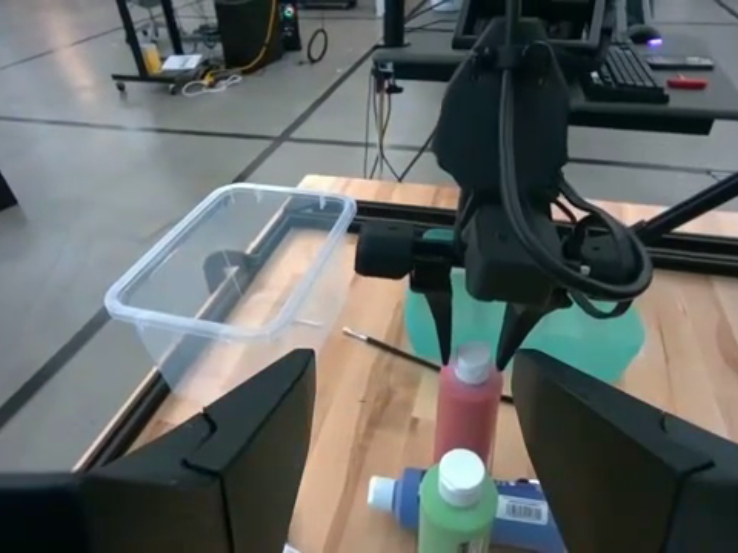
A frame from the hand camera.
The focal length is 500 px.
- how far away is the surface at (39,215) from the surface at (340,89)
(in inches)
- 92.2 in
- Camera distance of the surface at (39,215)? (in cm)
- 266.4 cm
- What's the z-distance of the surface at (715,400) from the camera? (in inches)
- 20.4 in
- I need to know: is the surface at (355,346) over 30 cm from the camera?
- yes
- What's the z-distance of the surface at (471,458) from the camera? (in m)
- 0.299 m
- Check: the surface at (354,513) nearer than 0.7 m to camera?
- yes
